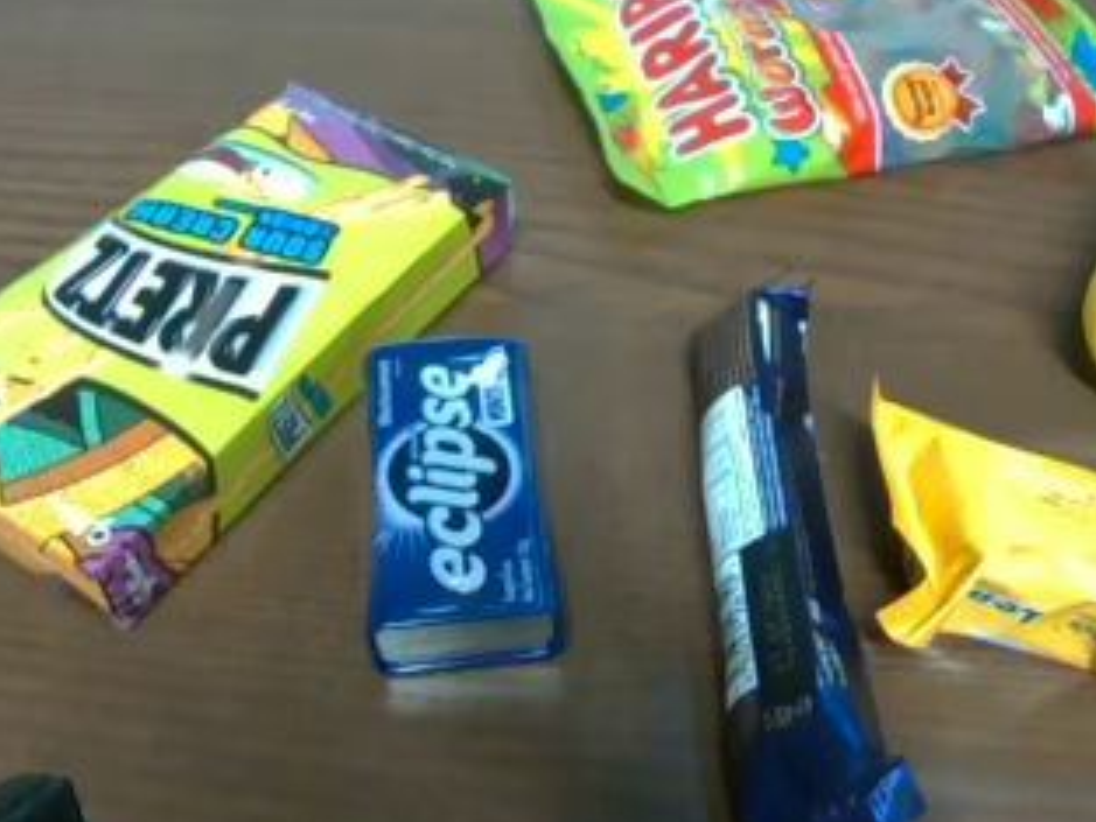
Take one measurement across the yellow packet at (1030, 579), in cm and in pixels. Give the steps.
Actual span ≈ 3.9 cm
Edges: (1011, 643), (1066, 463)
Span in pixels = √((1066 − 1011)² + (643 − 463)²) = 188 px
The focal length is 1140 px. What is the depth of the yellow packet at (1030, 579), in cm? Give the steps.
Distance from the camera = focal length × actual span / span in pixels = 1140 × 3.9 / 188 = 23.6 cm
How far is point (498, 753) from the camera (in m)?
0.230
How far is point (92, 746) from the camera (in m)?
0.228
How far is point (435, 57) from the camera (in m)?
0.395
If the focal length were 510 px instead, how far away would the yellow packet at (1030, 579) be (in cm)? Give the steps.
Distance from the camera = focal length × actual span / span in pixels = 510 × 3.9 / 188 = 10.6 cm
